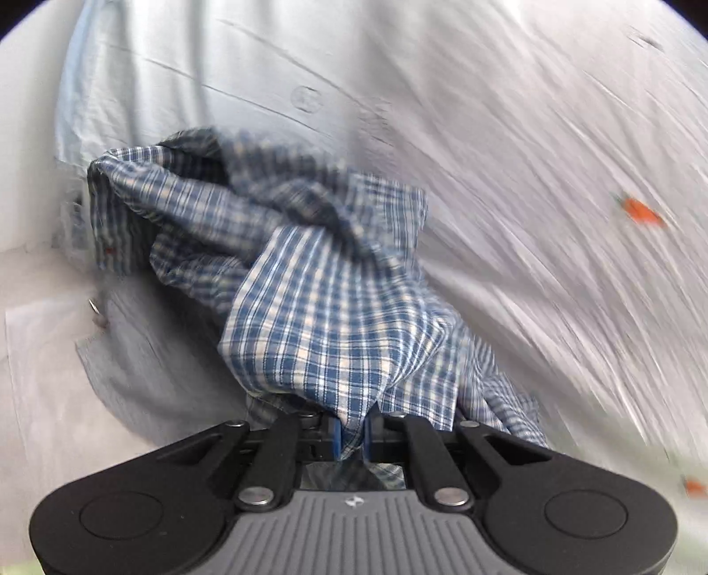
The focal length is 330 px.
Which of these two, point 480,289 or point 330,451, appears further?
point 480,289

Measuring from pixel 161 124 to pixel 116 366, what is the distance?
222 millimetres

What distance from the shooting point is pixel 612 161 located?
26.6 centimetres

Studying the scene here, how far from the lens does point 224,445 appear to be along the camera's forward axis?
80mm

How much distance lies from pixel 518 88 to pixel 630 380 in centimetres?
39.8

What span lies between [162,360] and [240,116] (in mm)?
246

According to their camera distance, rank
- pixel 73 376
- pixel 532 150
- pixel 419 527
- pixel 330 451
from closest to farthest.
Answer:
1. pixel 419 527
2. pixel 330 451
3. pixel 73 376
4. pixel 532 150

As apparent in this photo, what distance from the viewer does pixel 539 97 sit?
273 millimetres

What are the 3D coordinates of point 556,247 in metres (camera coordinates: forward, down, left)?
(0.347, -0.097, -0.258)

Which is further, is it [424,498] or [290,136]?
[290,136]

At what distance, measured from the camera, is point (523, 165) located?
324mm

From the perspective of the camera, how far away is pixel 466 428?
92 millimetres

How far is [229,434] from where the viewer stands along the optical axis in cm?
8.6

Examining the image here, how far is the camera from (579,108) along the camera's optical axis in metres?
0.26

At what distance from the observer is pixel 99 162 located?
0.17 meters

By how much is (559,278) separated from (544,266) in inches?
0.98

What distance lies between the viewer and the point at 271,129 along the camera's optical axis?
0.30 m

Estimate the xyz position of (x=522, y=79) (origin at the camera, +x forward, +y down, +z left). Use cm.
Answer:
(26.7, -28.8, -20.2)

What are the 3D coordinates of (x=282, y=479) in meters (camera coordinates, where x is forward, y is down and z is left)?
(0.065, 0.034, 0.015)

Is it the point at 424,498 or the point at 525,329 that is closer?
the point at 424,498

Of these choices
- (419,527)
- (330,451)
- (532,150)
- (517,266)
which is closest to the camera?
(419,527)

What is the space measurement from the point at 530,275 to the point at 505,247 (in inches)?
1.93
